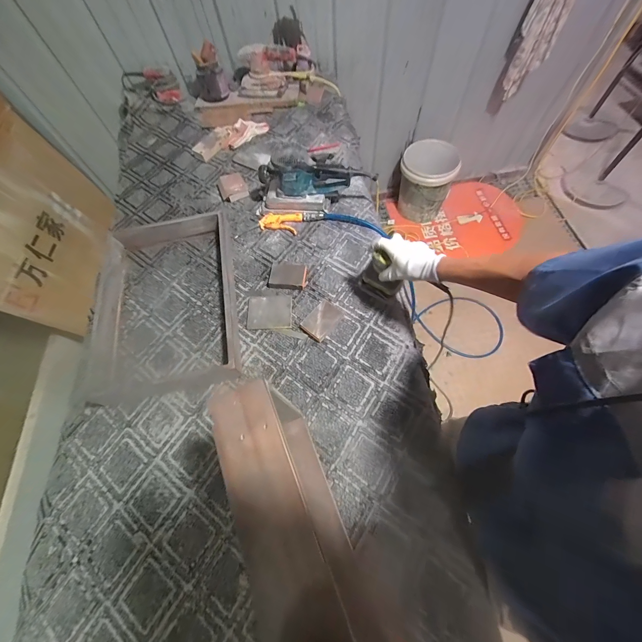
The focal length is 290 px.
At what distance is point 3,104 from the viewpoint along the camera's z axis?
3.997 ft

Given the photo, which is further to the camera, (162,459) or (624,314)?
(162,459)

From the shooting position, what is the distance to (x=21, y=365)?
153.0 cm

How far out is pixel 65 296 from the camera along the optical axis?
4.366 feet

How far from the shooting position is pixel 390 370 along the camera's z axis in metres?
0.729

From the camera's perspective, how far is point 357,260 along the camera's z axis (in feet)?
2.887

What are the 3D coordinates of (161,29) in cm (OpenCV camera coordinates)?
(-62.5, -114.5, 114.7)

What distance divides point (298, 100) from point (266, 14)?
0.369 metres

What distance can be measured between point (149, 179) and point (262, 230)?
514 mm

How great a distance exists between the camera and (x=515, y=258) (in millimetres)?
1788

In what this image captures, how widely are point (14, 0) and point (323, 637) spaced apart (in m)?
1.949

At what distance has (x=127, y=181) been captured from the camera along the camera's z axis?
1082 millimetres

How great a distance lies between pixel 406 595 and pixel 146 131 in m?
1.720

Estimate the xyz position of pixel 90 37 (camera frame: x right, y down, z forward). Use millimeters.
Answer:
(-914, -1122, 1156)

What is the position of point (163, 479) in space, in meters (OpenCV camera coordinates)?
(-0.351, 0.352, 0.650)

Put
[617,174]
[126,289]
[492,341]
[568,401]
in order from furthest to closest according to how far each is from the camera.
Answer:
[617,174] → [492,341] → [126,289] → [568,401]

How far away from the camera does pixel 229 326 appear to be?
73.4 cm

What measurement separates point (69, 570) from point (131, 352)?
1.507 ft

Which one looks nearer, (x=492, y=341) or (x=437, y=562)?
(x=437, y=562)

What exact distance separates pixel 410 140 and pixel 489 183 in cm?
65.7

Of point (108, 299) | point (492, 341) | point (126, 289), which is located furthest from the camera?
point (492, 341)

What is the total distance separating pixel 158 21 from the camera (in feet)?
3.694

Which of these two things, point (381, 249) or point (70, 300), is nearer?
point (381, 249)
